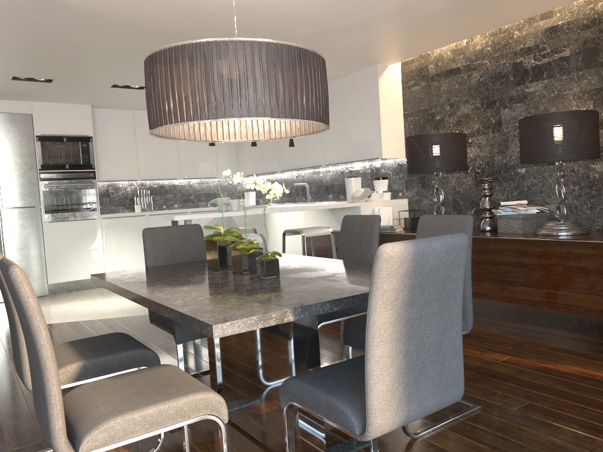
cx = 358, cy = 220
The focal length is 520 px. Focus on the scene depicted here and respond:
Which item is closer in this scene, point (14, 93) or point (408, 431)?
point (408, 431)

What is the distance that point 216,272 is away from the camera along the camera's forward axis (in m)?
2.51

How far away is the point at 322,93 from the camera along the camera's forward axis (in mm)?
2265

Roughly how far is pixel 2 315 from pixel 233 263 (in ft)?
15.2

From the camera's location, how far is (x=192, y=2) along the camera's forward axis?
143 inches

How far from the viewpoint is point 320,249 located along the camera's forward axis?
622cm

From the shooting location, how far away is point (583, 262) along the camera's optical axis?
11.9 feet

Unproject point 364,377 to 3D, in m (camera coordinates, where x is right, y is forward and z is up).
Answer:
(0.02, 1.73, -0.52)

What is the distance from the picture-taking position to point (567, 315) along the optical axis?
381 centimetres

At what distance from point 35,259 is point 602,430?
22.3 feet

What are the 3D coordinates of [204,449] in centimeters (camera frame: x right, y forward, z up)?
(-69, 231, -102)

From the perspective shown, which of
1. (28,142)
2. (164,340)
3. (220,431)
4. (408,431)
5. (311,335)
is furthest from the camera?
(28,142)

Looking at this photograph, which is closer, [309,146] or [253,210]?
[253,210]

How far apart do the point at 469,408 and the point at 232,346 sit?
3.90 feet

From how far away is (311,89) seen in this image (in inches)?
84.8

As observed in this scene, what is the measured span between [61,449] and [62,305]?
522 centimetres

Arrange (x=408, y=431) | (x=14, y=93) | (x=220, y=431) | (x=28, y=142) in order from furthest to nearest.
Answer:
1. (x=28, y=142)
2. (x=14, y=93)
3. (x=408, y=431)
4. (x=220, y=431)

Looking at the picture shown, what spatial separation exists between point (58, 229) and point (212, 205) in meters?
2.44

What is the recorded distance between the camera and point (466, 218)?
2.57 meters

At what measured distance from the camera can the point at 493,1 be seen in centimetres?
395

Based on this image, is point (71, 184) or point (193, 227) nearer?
point (193, 227)

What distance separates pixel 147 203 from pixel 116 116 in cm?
133

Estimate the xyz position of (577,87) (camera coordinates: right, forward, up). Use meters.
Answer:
(1.82, 4.30, 1.11)
